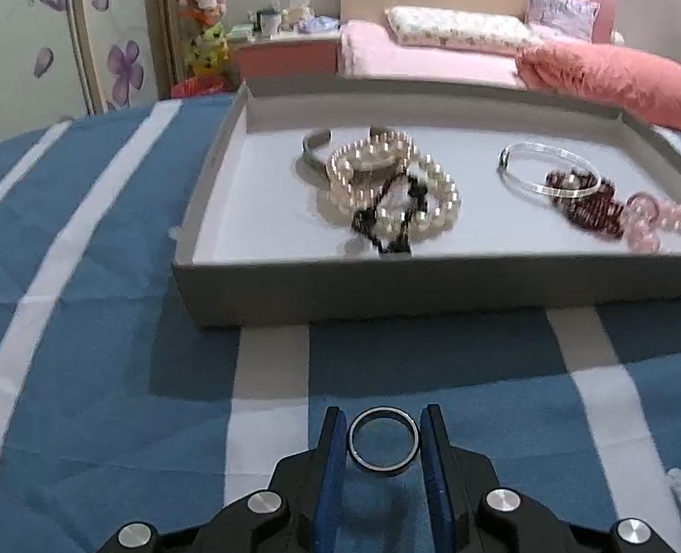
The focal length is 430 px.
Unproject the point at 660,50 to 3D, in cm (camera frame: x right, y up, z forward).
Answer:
(192.2, 148.3, 186.4)

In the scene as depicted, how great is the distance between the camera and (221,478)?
0.406 feet

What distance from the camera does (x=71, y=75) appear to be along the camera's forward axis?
1.102m

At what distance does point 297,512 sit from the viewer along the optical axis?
7.3 centimetres

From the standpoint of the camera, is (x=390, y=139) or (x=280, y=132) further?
(x=280, y=132)

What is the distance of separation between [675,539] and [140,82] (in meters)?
2.063

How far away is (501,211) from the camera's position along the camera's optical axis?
0.741 feet

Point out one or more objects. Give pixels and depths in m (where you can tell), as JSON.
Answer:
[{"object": "black bead strand", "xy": [396, 197]}, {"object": "pink bed", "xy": [444, 66], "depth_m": 1.376}, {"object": "grey tray", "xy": [476, 284], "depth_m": 0.158}, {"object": "blue cloth", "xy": [36, 417], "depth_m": 0.136}, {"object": "silver ring", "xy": [383, 440]}, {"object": "silver bangle", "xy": [546, 173]}]

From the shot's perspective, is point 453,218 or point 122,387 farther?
point 453,218

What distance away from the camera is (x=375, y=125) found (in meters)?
0.301

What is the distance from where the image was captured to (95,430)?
0.134 metres

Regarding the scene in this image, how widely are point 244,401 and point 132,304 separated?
0.250ft

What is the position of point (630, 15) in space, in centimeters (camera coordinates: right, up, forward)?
(161.8, 158.9, 175.3)

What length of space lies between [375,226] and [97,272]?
0.467 feet

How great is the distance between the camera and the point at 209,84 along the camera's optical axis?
1.779 meters

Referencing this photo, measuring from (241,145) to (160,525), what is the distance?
235 millimetres

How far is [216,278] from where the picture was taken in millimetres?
148

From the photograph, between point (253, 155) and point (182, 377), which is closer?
point (182, 377)
